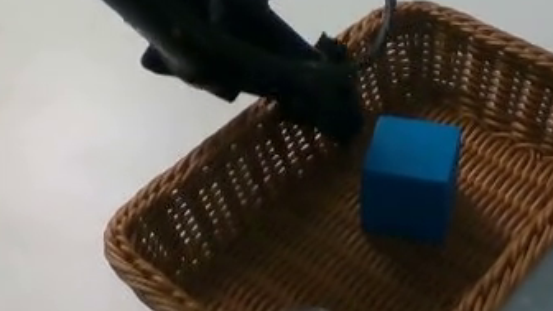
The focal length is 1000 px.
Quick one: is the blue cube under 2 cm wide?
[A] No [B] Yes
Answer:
[A] No
